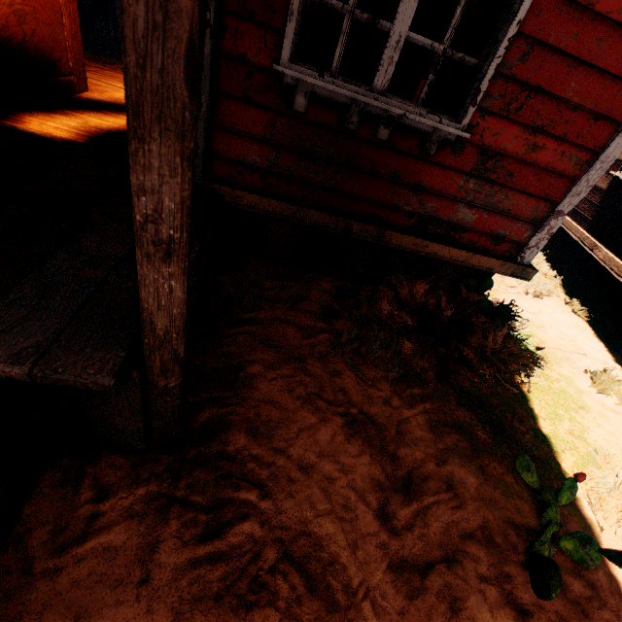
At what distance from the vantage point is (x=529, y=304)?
13.6 ft

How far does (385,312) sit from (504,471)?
1353 mm

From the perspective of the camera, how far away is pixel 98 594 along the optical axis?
1.22m

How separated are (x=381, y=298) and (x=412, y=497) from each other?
59.4 inches

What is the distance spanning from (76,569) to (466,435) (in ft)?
7.25

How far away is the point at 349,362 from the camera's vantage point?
2.29 meters

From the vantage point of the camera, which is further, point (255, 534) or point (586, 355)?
point (586, 355)

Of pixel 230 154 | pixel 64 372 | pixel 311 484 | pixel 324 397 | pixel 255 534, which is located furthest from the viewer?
pixel 230 154

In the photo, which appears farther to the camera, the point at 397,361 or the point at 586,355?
the point at 586,355

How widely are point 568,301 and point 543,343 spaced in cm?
184

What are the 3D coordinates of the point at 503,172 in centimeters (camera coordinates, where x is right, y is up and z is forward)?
(160, 115, 259)

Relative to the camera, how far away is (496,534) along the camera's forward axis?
1700 millimetres

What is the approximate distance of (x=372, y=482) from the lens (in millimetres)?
1718

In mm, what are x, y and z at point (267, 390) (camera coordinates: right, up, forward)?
(-275, -504, 1979)

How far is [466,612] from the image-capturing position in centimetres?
140

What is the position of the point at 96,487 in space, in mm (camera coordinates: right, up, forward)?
(-985, -811, 1430)

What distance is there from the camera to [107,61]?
5215mm

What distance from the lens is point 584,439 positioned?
246cm

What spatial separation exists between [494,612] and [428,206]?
8.74ft

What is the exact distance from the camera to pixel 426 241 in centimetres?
285

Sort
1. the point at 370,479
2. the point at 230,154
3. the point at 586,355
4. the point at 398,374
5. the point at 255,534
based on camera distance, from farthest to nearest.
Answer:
the point at 586,355 > the point at 230,154 > the point at 398,374 > the point at 370,479 > the point at 255,534

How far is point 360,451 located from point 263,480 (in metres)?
0.58

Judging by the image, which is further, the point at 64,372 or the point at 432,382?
the point at 432,382
